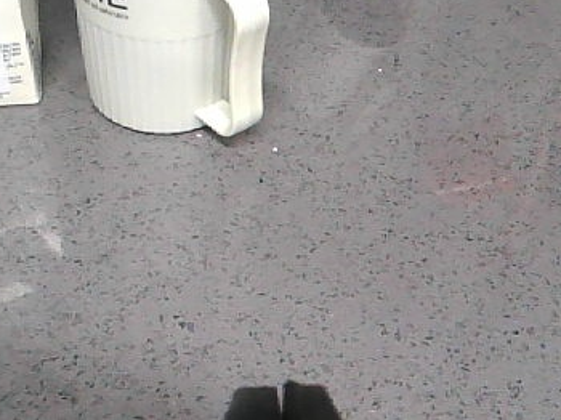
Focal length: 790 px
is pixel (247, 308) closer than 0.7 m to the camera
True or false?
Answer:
true
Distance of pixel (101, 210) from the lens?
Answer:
approx. 0.348 m
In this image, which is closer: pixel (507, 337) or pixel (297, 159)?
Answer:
pixel (507, 337)
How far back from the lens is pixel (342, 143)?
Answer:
approx. 0.397 m
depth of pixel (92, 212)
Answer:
approx. 0.347 m
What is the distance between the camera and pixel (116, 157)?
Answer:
approx. 0.375 m
